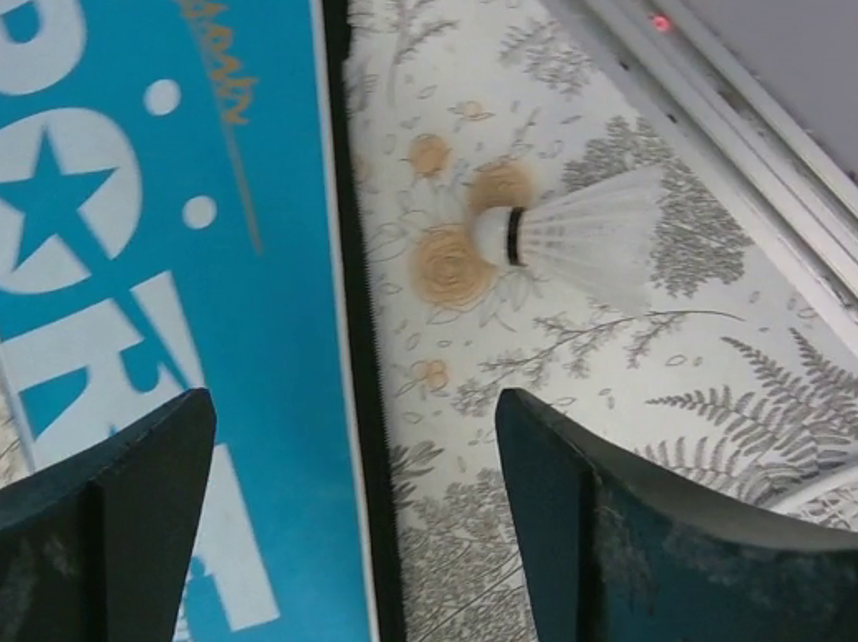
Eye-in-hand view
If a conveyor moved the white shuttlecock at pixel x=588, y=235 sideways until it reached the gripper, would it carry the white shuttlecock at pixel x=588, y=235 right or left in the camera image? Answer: left
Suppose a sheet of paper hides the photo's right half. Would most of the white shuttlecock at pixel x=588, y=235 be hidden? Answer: yes
